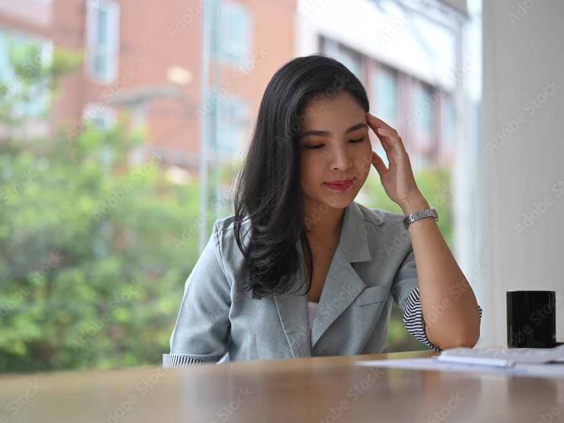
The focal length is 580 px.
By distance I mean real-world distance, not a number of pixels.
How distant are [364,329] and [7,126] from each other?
3649 mm

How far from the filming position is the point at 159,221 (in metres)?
4.86

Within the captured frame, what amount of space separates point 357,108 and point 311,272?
15.4 inches

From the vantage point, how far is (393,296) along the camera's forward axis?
1.41 meters

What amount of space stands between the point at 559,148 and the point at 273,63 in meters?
2.58

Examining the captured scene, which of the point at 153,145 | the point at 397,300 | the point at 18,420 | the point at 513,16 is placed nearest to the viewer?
the point at 18,420

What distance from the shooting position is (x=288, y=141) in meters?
1.27

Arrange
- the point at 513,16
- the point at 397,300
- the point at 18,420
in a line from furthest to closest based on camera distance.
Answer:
the point at 513,16, the point at 397,300, the point at 18,420

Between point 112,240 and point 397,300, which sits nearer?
point 397,300

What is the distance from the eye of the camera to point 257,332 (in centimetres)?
123

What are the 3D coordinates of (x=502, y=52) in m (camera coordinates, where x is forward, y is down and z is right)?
(3.93, -1.07, 1.48)

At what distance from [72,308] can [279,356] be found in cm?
351

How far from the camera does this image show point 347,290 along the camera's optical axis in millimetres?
1279

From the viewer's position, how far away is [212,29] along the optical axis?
3.29m

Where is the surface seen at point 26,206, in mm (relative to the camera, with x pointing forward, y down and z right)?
(4125, -37, -1846)

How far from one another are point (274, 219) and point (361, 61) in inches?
192

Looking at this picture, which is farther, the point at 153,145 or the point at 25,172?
the point at 153,145

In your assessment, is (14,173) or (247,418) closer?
(247,418)

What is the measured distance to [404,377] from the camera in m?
0.69

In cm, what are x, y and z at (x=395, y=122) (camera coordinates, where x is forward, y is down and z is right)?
(598, -92, 117)

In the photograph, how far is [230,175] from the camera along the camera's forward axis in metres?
4.86

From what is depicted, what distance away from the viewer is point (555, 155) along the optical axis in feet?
13.1

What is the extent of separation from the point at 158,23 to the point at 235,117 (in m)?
1.06
